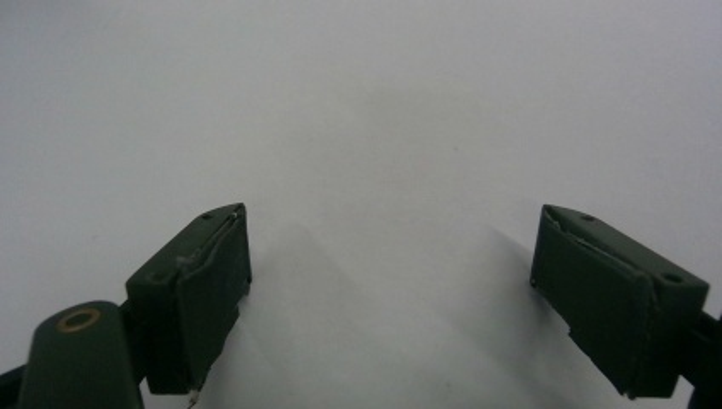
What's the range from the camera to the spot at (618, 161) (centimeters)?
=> I'd say 12.8 centimeters.
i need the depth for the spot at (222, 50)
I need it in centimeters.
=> Its depth is about 15.2 centimeters.
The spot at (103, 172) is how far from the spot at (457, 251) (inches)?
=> Just about 4.6 inches.
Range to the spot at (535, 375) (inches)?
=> It's 3.7 inches away.
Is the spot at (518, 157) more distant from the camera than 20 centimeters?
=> no
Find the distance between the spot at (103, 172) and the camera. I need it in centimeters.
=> 12.2 centimeters from the camera.
